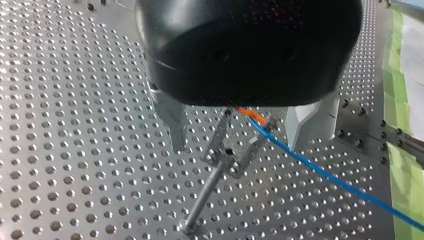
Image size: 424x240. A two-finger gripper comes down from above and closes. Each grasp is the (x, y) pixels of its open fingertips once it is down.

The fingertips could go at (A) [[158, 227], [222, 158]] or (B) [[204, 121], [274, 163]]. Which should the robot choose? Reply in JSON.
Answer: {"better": "B", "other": "misses"}

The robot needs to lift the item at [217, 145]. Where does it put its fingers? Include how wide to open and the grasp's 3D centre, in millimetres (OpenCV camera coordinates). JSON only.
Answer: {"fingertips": [[193, 150], [273, 134]], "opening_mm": 65, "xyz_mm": [14, 8, 205]}

